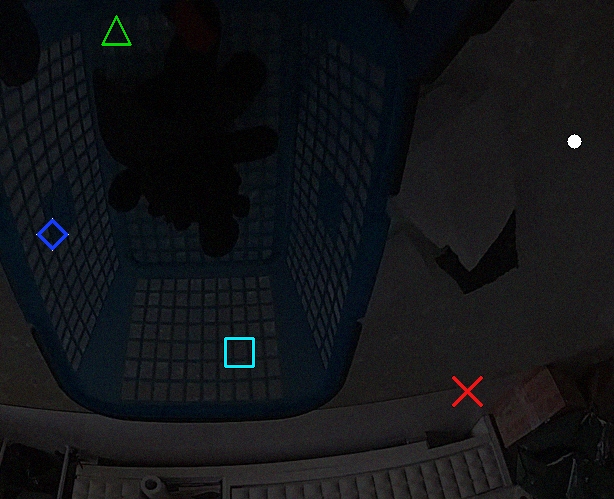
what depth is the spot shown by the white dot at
33.4 centimeters
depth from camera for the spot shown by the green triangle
21.0 centimeters
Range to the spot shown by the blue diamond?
20.1 centimeters
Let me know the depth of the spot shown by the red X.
143.9 centimeters
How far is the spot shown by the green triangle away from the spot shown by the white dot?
38.1 centimeters
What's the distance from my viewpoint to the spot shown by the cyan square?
29.0 centimeters
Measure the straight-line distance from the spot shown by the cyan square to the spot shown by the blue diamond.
14.8 centimeters
